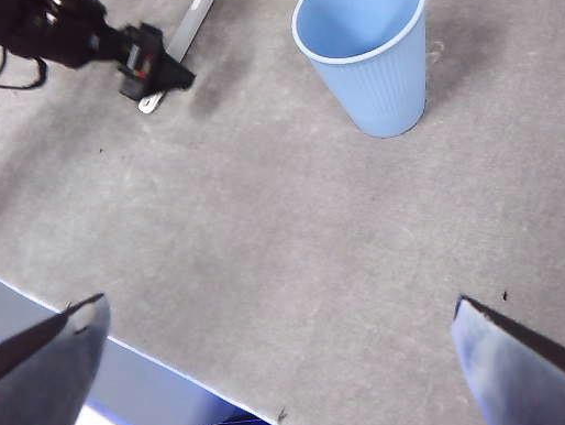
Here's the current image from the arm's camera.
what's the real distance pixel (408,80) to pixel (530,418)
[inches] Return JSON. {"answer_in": 10.1}
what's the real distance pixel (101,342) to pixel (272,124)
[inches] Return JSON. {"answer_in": 13.1}
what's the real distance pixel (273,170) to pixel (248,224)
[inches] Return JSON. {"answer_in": 2.0}
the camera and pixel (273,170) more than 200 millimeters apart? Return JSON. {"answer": true}
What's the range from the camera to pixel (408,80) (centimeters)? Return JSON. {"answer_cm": 31.9}
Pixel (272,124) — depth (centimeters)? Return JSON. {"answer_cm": 43.1}
